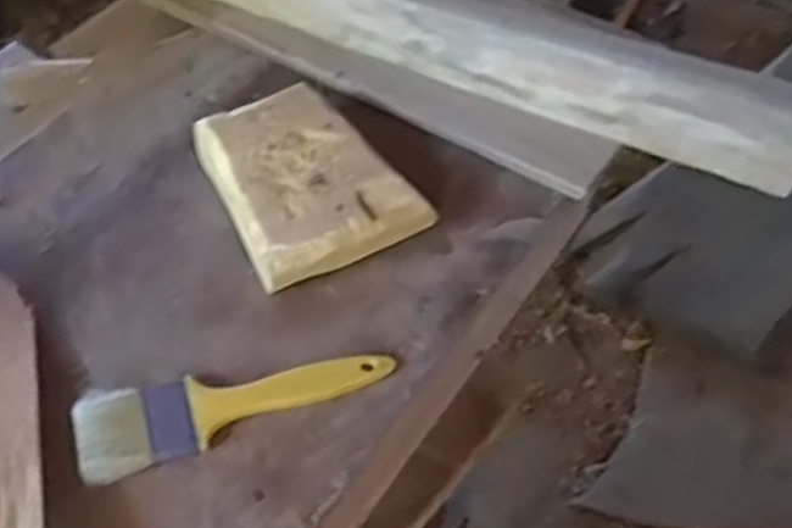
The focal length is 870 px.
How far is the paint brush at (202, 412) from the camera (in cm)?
48.0
